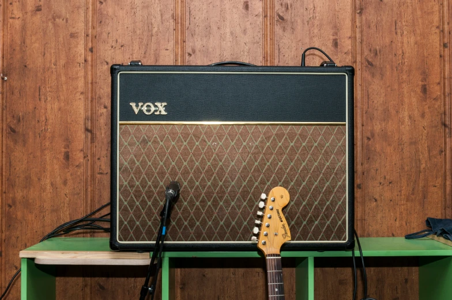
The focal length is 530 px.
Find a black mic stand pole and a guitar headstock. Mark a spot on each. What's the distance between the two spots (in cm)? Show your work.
Black mic stand pole: at (157, 254), depth ≈ 149.1 cm
Guitar headstock: at (272, 221), depth ≈ 147.6 cm
Difference across the image ≈ 33.8 cm
Depth difference = 149.1 - 147.6 = 1.5 cm
Total distance = √(difference across the image² + depth difference²) = √(33.8² + 1.5²) = 33.8 cm
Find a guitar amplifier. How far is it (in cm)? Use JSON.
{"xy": [231, 154], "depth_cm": 149.0}
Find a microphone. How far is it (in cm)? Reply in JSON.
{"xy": [168, 200], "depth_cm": 139.5}
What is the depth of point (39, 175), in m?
1.794
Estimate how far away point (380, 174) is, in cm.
182.0
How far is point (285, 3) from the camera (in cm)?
183.3
